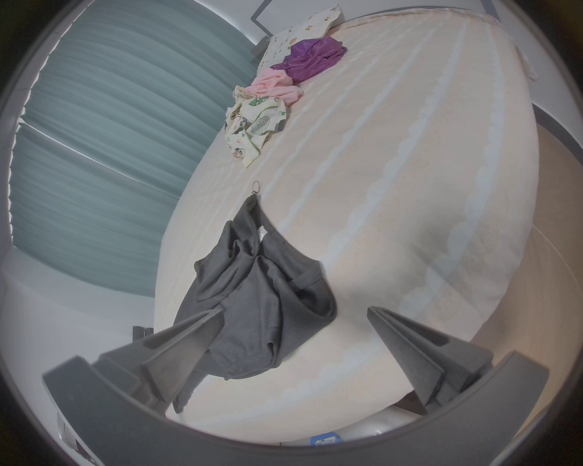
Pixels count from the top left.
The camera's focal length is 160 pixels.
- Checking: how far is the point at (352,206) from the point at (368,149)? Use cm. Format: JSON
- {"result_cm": 7.0}
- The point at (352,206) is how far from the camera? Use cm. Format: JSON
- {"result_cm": 14.0}
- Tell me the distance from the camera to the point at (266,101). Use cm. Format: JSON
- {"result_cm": 28.1}
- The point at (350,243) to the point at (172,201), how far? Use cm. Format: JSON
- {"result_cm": 184.3}
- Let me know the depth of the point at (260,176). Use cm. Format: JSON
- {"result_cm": 27.5}
